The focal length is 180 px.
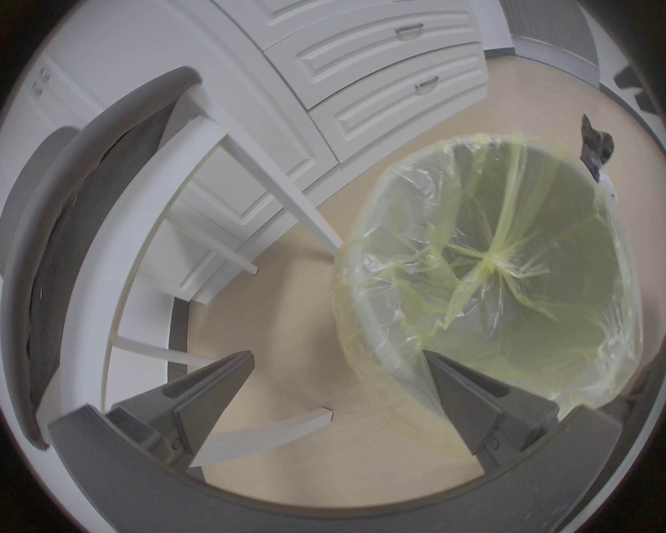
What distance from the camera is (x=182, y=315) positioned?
29.23 inches

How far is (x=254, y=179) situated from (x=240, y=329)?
1.493ft

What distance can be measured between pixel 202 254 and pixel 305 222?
45.9cm

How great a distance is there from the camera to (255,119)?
1.093ft

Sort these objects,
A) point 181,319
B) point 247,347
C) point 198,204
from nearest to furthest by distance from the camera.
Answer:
point 198,204
point 247,347
point 181,319

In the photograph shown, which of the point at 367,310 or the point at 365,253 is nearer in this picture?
the point at 367,310

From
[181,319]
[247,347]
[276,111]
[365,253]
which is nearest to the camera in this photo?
[365,253]

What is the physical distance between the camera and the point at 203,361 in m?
0.405

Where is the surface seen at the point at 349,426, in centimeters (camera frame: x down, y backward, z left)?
(29.4, -26.4, -3.2)

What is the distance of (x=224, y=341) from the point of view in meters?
0.542

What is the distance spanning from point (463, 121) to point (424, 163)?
0.658 m

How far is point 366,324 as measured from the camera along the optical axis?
0.343 ft

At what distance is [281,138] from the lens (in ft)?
1.287

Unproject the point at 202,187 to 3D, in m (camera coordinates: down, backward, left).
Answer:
(-0.213, -0.390, 0.347)

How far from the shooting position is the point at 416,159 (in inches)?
5.42

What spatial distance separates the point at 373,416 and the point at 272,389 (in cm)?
25.1

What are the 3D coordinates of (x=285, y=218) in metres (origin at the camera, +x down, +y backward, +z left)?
(-0.165, -0.579, 0.158)

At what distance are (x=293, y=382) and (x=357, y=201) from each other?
1.665ft

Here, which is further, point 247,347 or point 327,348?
point 247,347

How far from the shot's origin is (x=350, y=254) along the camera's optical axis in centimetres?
12.9

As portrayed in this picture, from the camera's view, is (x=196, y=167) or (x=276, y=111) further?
(x=276, y=111)

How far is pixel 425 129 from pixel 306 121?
43.4cm

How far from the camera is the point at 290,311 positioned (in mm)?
453
